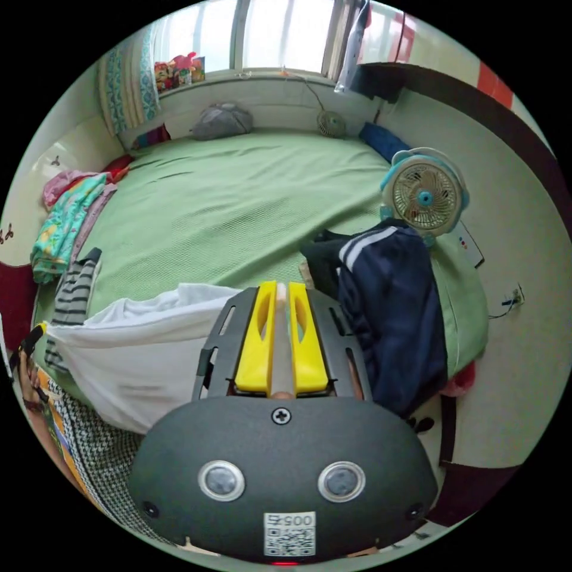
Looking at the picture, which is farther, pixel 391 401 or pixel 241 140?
pixel 241 140

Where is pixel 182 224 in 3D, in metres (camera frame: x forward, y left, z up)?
(0.422, 0.305, 0.189)

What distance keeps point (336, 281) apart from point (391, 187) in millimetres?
432

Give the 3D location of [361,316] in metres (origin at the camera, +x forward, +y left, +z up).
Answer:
(0.208, -0.102, -0.038)

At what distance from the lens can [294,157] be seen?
674 mm

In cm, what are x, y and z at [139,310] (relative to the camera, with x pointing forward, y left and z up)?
(29.7, 33.9, -5.2)

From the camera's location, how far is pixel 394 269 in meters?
0.262

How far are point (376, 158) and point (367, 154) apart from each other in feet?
0.219

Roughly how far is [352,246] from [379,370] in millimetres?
186

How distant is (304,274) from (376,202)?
0.433 metres

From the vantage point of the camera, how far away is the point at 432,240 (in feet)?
1.403

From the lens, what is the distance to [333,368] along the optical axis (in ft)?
0.213

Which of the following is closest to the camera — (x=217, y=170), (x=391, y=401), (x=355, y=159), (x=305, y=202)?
(x=391, y=401)

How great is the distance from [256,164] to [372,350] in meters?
0.805

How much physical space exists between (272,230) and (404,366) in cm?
41.6

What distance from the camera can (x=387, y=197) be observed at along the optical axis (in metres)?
0.447

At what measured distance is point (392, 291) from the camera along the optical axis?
0.797 ft

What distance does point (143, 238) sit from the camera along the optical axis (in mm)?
392

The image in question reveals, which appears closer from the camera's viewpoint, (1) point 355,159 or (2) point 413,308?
(2) point 413,308

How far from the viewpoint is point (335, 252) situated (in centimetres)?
29.3

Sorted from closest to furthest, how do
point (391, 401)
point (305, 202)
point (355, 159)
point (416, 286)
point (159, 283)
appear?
point (391, 401)
point (416, 286)
point (159, 283)
point (305, 202)
point (355, 159)

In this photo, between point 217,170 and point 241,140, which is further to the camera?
point 241,140

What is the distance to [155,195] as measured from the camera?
1.620 ft
